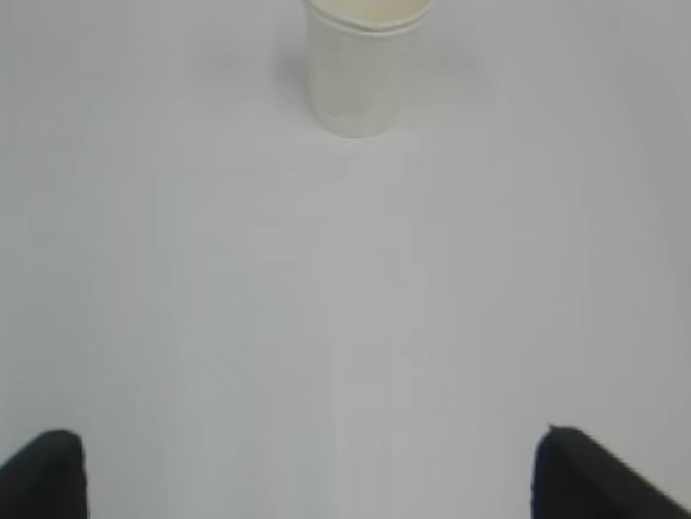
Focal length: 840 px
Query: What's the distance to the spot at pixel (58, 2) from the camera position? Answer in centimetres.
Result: 57.3 centimetres
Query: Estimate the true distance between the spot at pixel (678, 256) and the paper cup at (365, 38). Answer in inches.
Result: 8.0 inches
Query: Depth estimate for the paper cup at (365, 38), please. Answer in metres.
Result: 0.438 metres
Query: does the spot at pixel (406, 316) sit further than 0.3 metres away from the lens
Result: yes
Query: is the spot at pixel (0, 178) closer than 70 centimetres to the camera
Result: yes
